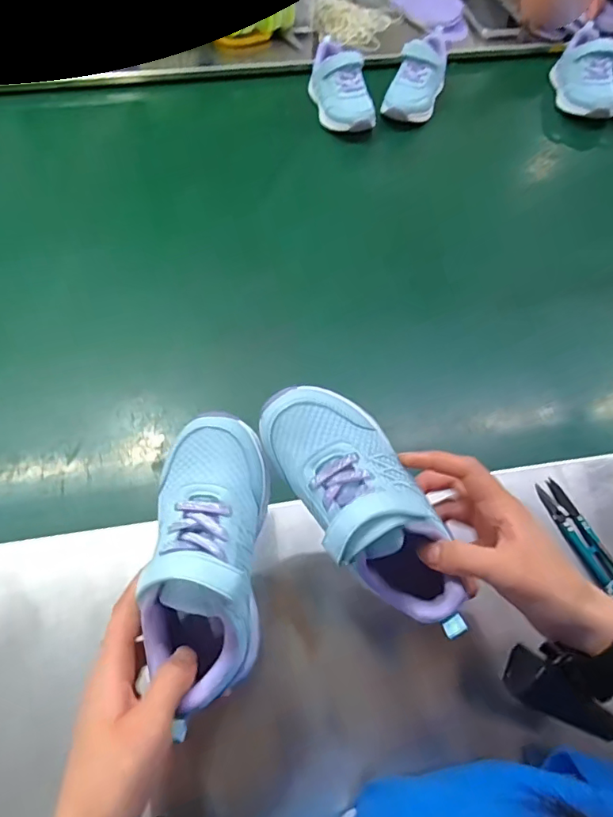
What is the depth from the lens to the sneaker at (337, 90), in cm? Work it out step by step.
Edges: (327, 36), (349, 133)
Actual size across the line of sight ≈ 15.9 cm
Size in pixels = √((349 − 327)² + (133 − 36)²) = 99 px
Focal length ≈ 500 px
Distance from the camera = focal length × actual size ÷ size in pixels = 500 × 15.9 ÷ 99 = 80.3 cm
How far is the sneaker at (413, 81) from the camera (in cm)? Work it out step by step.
Edges: (439, 27), (403, 122)
Actual size across the line of sight ≈ 16.6 cm
Size in pixels = √((439 − 403)² + (122 − 27)²) = 102 px
Distance from the camera = focal length × actual size ÷ size in pixels = 500 × 16.6 ÷ 102 = 81.4 cm
